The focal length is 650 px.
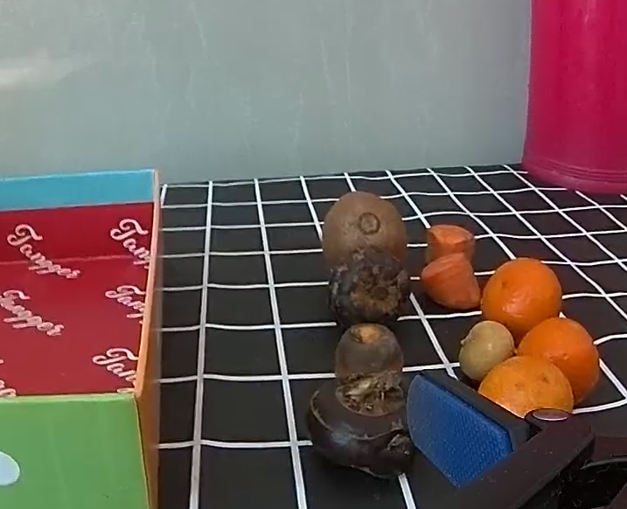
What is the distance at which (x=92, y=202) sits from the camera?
1.342 feet

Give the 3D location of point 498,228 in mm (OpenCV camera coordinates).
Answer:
(140, -18, 481)

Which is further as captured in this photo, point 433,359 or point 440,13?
point 440,13

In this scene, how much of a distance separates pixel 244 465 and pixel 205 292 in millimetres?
156

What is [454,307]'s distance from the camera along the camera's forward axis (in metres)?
0.372

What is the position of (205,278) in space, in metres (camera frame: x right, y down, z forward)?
(-0.067, 0.015, 0.406)

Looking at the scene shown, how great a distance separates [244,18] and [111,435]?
18.34 inches

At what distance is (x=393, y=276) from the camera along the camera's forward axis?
0.342m

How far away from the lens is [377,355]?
0.290 metres

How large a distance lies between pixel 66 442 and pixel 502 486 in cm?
15.5

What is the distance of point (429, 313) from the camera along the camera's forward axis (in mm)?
370

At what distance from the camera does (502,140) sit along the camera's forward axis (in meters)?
0.651

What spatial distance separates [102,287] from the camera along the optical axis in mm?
386

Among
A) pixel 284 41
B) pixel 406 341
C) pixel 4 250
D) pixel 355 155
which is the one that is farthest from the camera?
pixel 355 155

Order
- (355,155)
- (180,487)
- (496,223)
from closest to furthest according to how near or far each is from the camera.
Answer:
(180,487)
(496,223)
(355,155)

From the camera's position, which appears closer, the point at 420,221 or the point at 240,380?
the point at 240,380

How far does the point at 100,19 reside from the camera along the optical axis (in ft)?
1.805

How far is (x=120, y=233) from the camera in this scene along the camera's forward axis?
1.377 feet

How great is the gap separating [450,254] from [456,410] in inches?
11.57

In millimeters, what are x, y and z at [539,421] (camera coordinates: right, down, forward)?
(37, 27, 100)

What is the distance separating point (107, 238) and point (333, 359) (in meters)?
0.185

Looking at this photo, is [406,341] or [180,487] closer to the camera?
[180,487]

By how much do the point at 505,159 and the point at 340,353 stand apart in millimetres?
432
